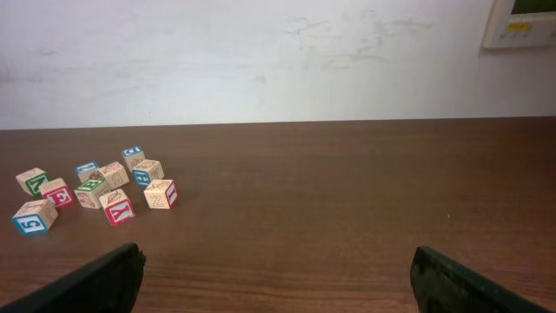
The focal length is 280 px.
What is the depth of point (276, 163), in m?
0.482
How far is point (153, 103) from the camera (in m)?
0.635
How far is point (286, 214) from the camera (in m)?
0.367
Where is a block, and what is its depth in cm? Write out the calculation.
Pixel: (33, 218)
Edges: (23, 204), (48, 229)
Apparent size = √((48 − 23)² + (229 − 204)²) = 35 px
Real size ≈ 4.5 cm
Distance from the camera = focal length × real size / apparent size = 280 × 4.5 / 35 = 36.0 cm
